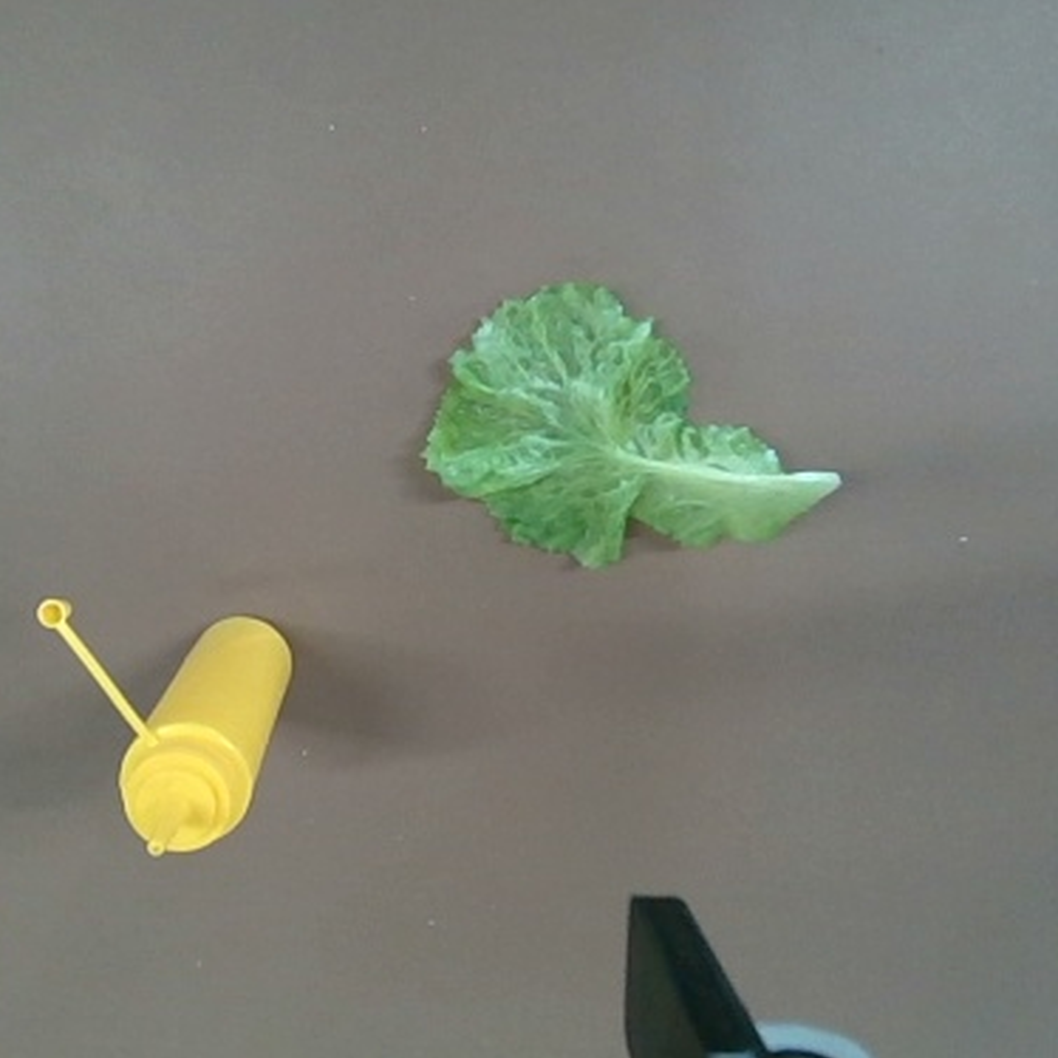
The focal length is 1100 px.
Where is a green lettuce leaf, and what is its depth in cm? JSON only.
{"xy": [561, 425], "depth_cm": 48.4}
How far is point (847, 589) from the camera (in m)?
0.512
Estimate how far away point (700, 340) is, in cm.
49.2
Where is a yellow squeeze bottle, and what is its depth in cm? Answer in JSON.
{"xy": [190, 770], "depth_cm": 37.9}
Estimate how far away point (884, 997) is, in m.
0.555
